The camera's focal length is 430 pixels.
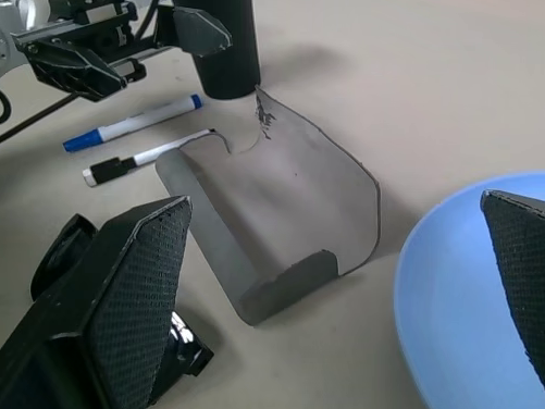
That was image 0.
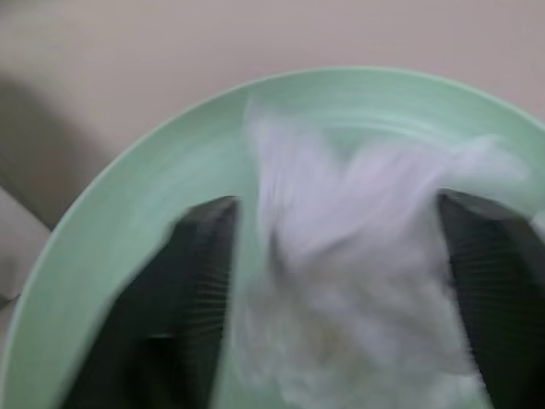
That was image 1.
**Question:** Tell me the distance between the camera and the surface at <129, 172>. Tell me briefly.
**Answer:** Close to 180 millimetres.

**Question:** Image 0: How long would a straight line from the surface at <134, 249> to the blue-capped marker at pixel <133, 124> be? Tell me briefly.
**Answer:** Straight line: 362 millimetres.

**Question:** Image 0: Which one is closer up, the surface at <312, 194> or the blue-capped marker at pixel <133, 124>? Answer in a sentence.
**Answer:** The closer one is the surface at <312, 194>.

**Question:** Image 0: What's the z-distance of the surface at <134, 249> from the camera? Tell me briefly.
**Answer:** 73 millimetres.

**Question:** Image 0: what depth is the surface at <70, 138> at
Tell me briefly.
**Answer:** 418 millimetres, roughly.

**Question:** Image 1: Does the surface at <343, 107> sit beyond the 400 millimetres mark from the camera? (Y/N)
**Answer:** N

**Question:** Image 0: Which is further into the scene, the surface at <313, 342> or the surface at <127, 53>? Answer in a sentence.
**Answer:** The surface at <127, 53> sits farther back.

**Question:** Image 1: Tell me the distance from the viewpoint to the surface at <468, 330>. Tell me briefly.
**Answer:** Looks like 84 millimetres.

